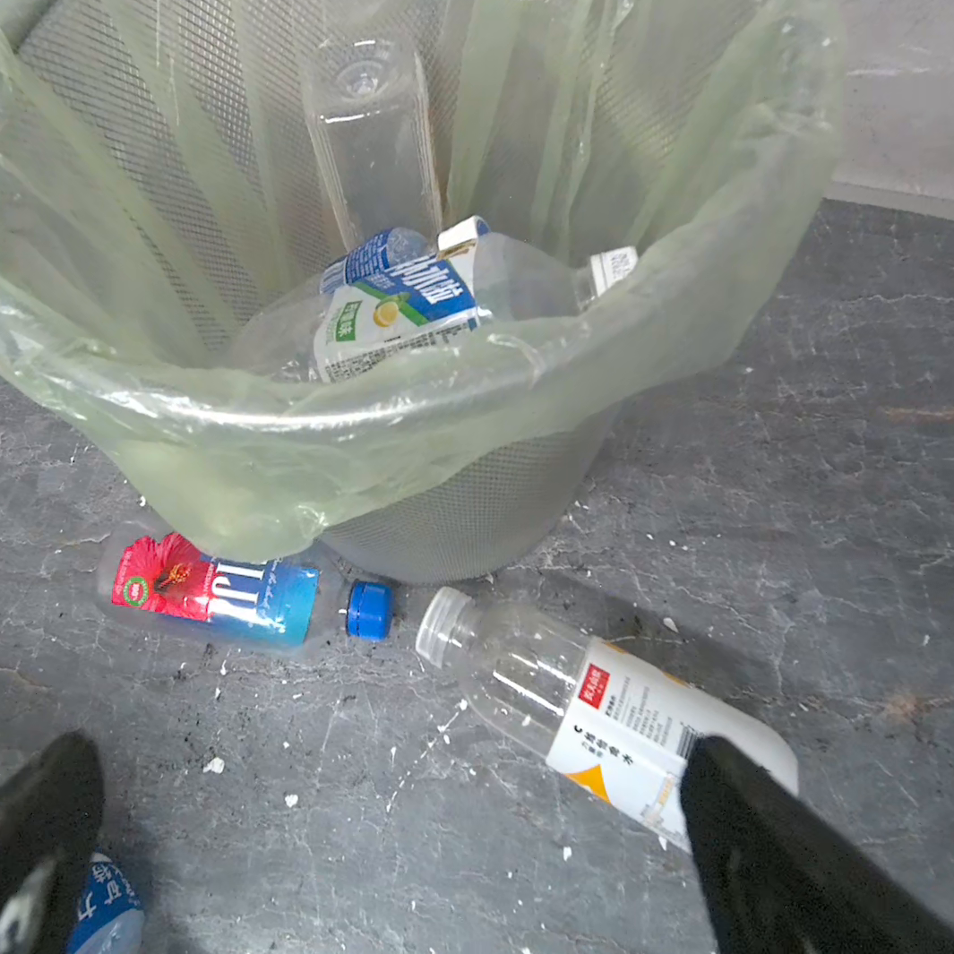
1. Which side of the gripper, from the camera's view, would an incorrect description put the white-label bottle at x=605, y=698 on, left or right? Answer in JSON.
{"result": "left"}
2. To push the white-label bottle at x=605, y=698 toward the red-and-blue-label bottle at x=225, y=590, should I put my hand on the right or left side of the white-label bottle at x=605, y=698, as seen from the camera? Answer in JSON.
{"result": "right"}
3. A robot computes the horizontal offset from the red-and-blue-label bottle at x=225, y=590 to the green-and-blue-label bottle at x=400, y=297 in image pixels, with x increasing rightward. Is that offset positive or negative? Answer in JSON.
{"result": "positive"}
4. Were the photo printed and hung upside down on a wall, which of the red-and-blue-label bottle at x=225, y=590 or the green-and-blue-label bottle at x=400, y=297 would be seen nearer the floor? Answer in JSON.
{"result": "the green-and-blue-label bottle"}
